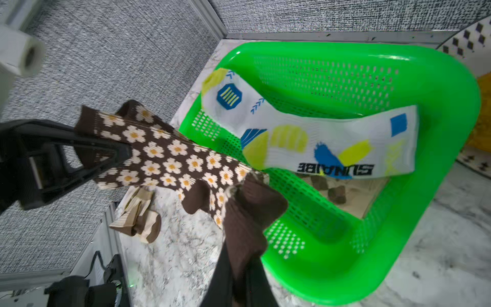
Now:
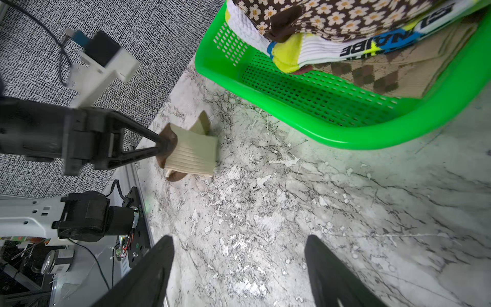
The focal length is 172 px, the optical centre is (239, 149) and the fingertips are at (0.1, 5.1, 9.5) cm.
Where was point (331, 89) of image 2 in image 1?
[296, 185]
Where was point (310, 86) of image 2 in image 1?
[278, 177]
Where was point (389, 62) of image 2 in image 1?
[337, 180]
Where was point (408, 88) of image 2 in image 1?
[352, 207]
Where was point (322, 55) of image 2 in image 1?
[284, 165]
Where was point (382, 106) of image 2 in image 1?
[336, 213]
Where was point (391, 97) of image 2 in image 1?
[341, 210]
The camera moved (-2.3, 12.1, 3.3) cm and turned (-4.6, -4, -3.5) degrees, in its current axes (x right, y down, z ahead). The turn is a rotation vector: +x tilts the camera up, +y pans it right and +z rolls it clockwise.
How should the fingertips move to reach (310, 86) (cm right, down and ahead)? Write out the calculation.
Match in image 1: (278, 177)
Lens distortion: small, but non-square pixels can throw off triangulation
Depth: about 27.7 cm
Right of the camera: about 11.5 cm
Down from the camera: about -9.3 cm
Offset = (right, down, depth) - fingertips = (11.5, -9.3, 27.7) - (0.1, 5.1, 9.5) = (11.4, -14.4, 18.2) cm
Is that point where the fingertips would close? no
